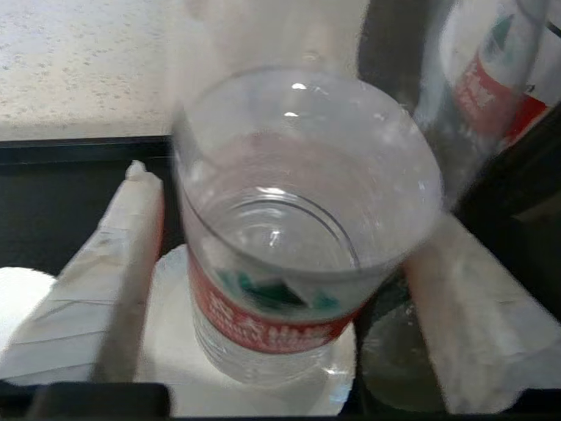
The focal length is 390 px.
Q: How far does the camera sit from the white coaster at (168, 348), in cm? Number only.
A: 16.5
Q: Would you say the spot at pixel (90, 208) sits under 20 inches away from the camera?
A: yes
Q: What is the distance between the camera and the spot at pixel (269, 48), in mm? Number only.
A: 323
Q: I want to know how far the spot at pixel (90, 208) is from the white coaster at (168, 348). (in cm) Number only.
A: 9.3
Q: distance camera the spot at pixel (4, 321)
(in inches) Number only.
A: 6.5
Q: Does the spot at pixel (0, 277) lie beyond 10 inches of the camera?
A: no
